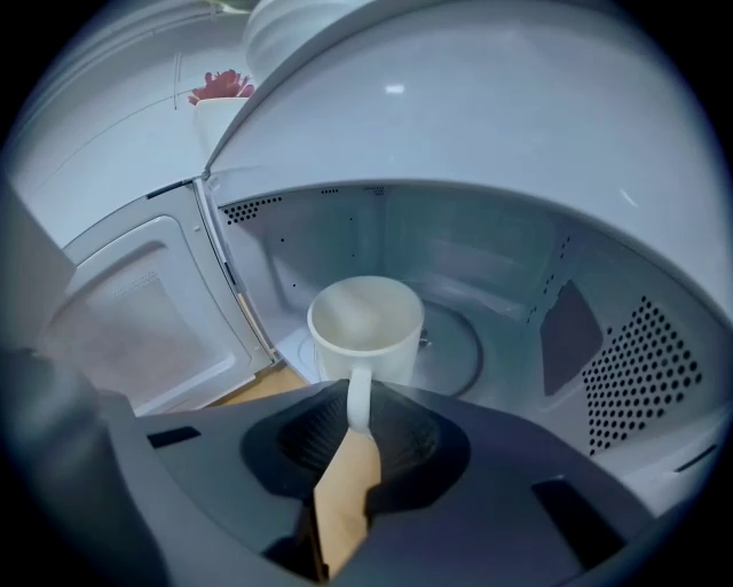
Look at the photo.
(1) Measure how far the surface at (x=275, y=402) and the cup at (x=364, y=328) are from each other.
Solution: 9.6 centimetres
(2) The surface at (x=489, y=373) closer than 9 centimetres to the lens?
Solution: no
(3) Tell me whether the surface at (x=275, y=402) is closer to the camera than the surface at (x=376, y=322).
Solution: yes
